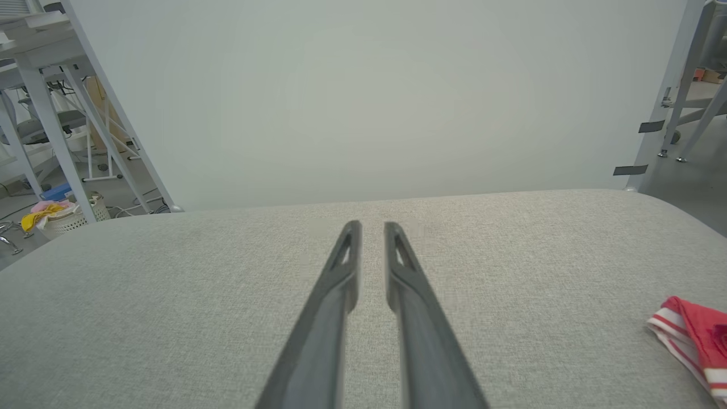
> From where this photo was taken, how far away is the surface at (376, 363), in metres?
The depth is 0.212 metres.
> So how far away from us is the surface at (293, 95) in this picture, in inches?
Roughly 23.5 inches from the viewpoint.
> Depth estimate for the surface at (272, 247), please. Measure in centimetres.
The depth is 35.7 centimetres.
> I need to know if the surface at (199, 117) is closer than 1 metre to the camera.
yes
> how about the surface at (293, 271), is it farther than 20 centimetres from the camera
yes
